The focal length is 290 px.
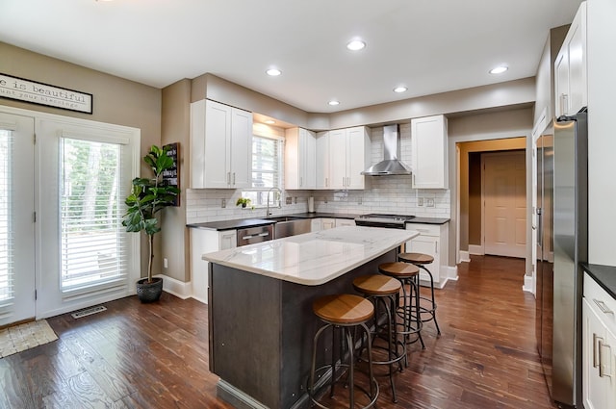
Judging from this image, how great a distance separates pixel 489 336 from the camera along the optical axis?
2740mm

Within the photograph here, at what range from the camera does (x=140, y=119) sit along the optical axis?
152 inches

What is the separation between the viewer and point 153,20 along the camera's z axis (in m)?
2.46

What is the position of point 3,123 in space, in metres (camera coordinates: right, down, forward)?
(-2.94, -0.78, 2.82)

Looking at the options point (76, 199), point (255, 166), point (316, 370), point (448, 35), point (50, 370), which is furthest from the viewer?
point (255, 166)

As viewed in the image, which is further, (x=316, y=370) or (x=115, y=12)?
(x=115, y=12)

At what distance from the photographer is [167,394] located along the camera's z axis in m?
1.95

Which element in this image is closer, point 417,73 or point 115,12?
point 115,12

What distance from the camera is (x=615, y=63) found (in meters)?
1.52

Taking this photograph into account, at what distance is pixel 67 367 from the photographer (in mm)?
2258

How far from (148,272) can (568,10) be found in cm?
504

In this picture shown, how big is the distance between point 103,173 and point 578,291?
447 centimetres

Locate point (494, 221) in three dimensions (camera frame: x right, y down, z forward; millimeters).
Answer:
(3921, 365, 6152)

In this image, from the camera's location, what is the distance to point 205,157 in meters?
3.62

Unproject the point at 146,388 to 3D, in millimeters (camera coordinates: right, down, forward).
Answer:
(-1109, 1264, 2010)

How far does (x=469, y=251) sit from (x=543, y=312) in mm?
4535

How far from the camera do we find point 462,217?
5918mm

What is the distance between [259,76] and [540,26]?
9.38 ft

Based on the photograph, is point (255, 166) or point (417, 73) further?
point (255, 166)

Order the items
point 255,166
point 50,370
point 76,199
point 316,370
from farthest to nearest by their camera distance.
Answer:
point 255,166, point 76,199, point 50,370, point 316,370

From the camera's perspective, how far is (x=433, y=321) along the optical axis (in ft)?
10.0

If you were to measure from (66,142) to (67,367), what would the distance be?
2320mm

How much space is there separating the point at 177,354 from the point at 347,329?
1.63m
